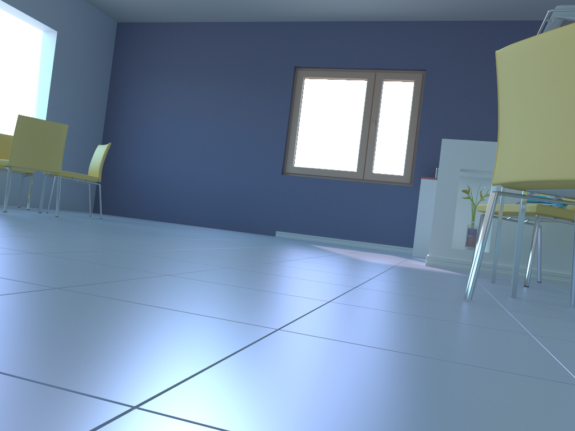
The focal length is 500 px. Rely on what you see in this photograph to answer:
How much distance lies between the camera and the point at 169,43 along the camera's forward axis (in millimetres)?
6240

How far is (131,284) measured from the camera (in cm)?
97

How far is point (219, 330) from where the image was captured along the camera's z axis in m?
0.66

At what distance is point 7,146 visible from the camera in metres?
4.80

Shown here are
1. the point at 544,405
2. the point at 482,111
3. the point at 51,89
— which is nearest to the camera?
the point at 544,405

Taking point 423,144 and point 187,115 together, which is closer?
point 423,144

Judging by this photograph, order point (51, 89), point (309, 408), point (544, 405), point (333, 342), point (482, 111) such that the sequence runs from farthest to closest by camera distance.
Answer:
point (51, 89) → point (482, 111) → point (333, 342) → point (544, 405) → point (309, 408)

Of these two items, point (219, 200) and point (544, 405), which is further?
point (219, 200)

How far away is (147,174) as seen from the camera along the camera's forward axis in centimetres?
623

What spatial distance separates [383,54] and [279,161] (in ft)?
5.40

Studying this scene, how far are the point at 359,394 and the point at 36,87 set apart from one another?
6084 millimetres

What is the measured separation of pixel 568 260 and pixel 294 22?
4124 mm

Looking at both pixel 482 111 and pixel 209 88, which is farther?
pixel 209 88

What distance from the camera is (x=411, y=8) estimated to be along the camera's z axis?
200 inches

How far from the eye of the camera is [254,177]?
19.1 feet

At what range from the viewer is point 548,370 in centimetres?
66

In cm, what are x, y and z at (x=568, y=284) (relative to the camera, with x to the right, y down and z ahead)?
(161, 39, 285)

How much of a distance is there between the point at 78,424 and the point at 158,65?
6.44m

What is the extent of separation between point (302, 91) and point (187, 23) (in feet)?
5.76

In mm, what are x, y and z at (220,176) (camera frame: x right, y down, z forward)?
(-793, -465, 5937)

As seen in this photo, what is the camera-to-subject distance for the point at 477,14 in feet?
16.6

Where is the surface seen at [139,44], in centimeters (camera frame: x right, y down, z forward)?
(-189, -219, 636)

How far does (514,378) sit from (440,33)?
532cm
